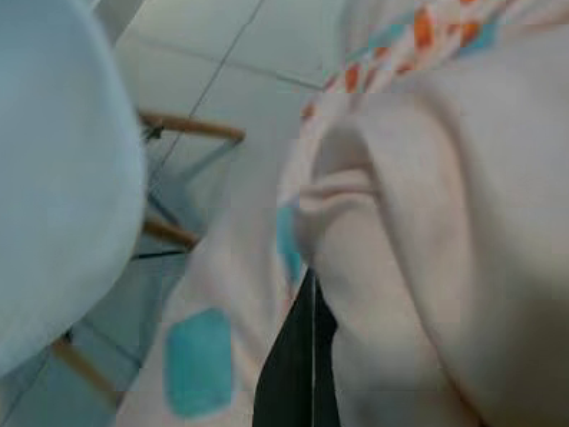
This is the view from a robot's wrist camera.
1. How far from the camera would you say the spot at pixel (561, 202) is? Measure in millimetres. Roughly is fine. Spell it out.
Sixty millimetres
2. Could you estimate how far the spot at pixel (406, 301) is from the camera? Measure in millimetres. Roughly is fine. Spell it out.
Sixty-four millimetres
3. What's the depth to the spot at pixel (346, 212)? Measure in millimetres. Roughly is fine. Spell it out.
Sixty-eight millimetres
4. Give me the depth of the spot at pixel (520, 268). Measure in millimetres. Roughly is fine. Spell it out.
Fifty-nine millimetres
